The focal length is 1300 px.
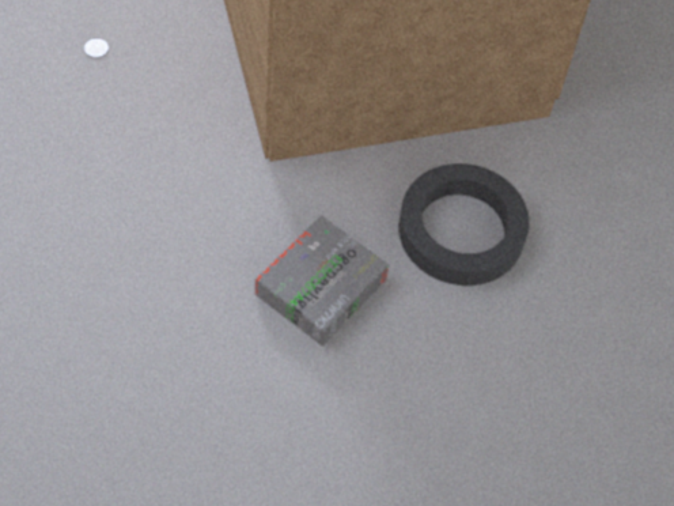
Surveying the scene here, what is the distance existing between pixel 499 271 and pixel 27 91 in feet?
1.50

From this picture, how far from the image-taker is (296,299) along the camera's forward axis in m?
1.06

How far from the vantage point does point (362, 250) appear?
3.589 feet

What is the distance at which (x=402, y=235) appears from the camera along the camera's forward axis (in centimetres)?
111.9

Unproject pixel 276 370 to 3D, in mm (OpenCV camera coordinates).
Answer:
(-49, 95, 1060)

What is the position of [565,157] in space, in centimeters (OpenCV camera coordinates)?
(21.2, -8.8, 119.2)

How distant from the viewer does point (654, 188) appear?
1.18 meters

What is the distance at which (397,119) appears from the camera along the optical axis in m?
1.16

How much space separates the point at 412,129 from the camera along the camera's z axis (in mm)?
1180

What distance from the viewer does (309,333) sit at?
3.524ft

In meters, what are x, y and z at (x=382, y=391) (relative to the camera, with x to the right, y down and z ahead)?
(0.037, 0.112, 1.056)

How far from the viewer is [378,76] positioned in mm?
1101

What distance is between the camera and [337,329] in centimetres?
108.0
